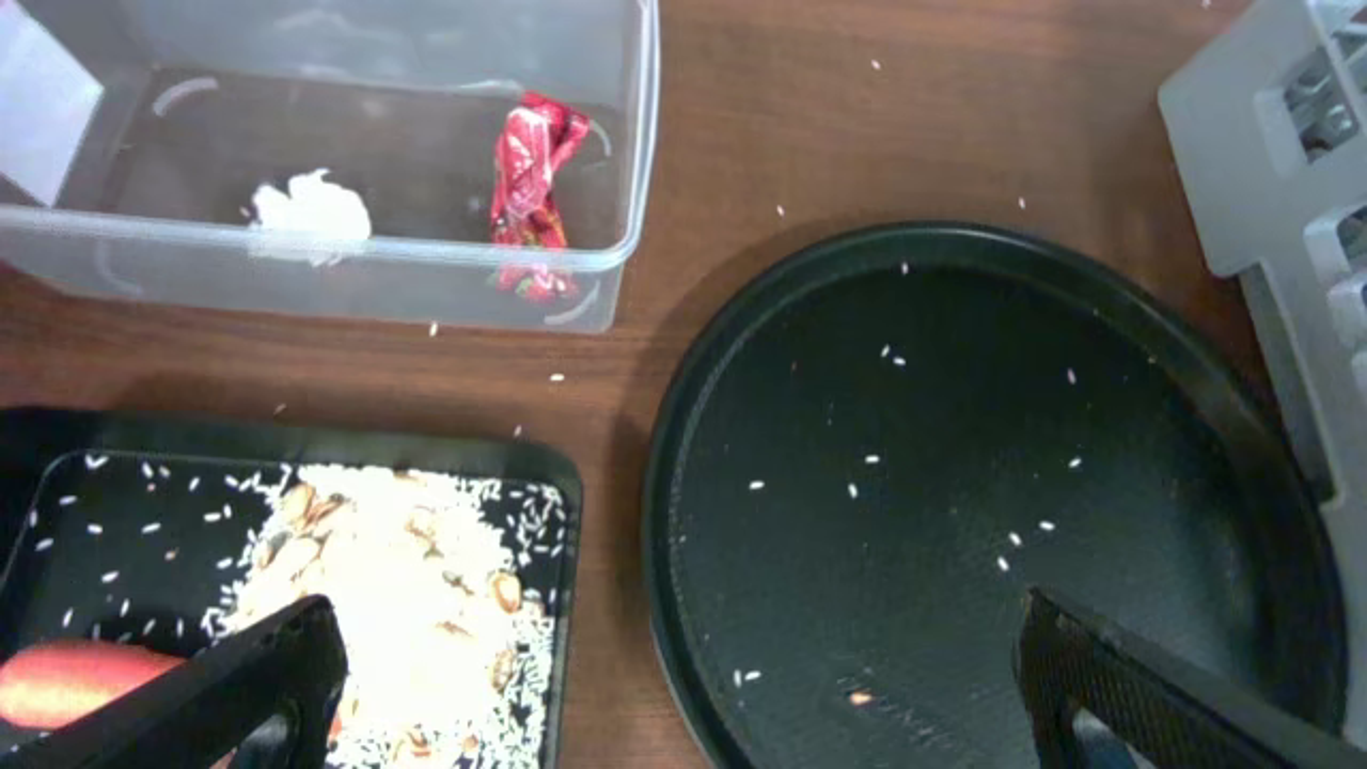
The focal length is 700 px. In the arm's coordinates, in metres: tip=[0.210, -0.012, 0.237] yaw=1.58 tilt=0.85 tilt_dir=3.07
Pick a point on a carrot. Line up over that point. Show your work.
Carrot: at (65, 676)
Spot straight below the gripper: (628, 659)
Offset right in the image ~ -0.223 m
Offset up in the image ~ -0.011 m
Image right, in the arm's axes = (cos(yaw), sin(yaw)) = (cos(1.58), sin(1.58)) = (-0.009, 1.000)
Image up, in the arm's axes = (-sin(yaw), cos(yaw)) = (-1.000, -0.009)
Move = offset right * image right + offset up * image up = -0.223 * (-0.009, 1.000) + (-0.011) * (-1.000, -0.009) = (0.013, -0.223) m
Target = tip + move = (0.210, -0.012) + (0.013, -0.223) = (0.223, -0.235) m
Distance to move = sqrt(0.013**2 + (-0.223)**2) = 0.223 m
Lined up before the move (within 0.02 m)? 0.223 >= 0.02, so no
